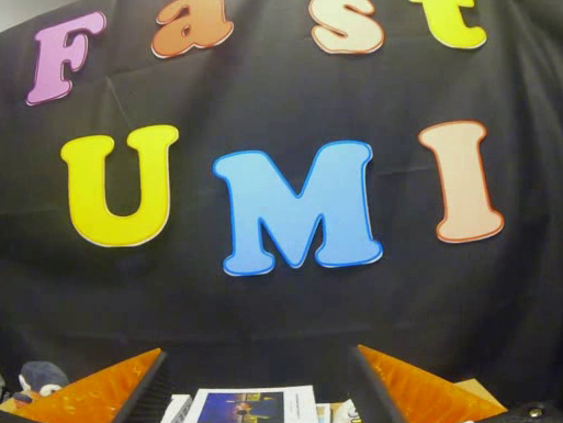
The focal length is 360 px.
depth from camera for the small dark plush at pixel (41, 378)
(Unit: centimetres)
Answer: 46.4
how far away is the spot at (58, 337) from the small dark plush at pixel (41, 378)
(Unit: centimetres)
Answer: 34.8
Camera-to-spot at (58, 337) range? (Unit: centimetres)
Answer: 76.6
